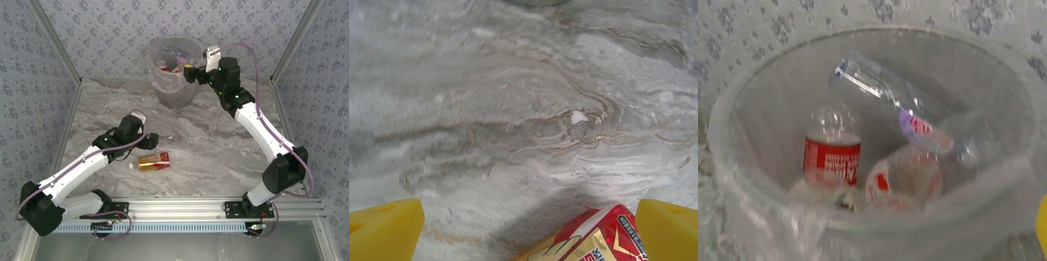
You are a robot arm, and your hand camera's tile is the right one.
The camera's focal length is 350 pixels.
Along the tool axis, the red-labelled bottle located at (833, 157) sits beyond the tool tip by 24.3 centimeters.
The estimated depth of the bin located at (878, 36) from the camera is 40.6 centimeters.
Measured against the claw, the bin located at (878, 36) lies right.
